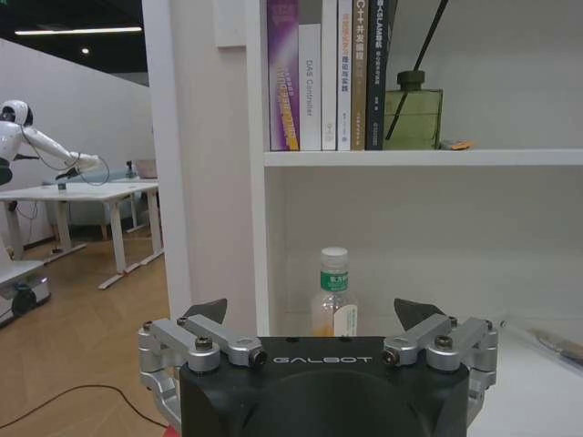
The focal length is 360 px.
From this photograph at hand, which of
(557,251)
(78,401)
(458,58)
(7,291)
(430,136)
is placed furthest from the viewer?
(7,291)

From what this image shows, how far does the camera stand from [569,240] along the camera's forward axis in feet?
2.256

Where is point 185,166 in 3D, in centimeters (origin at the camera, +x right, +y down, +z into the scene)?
(-21.9, -11.6, 72.9)

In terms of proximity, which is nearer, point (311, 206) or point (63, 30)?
point (311, 206)

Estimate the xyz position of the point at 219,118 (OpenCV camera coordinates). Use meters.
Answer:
(-0.144, -0.204, 0.700)

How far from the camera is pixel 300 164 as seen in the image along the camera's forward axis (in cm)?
45.7

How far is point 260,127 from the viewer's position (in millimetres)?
456

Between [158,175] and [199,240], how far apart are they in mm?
158

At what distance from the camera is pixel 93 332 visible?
84.92 inches

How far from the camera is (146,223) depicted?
478.4cm

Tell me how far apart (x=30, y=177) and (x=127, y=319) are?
8.101ft

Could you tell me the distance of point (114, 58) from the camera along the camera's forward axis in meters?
5.459

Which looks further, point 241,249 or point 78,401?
point 78,401

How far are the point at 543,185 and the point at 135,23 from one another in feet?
20.411

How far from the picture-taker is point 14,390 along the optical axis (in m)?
1.666

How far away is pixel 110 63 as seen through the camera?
5.504 meters

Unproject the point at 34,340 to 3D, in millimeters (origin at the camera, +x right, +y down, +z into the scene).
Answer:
(-1520, 691, 2087)

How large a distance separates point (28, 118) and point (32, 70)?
172.8 cm

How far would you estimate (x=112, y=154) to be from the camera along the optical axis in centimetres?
483.0

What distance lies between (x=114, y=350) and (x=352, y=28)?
2078 mm

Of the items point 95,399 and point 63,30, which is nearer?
point 95,399

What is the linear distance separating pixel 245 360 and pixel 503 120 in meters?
0.691

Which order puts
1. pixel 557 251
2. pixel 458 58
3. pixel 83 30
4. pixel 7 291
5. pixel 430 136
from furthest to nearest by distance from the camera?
pixel 83 30
pixel 7 291
pixel 557 251
pixel 458 58
pixel 430 136
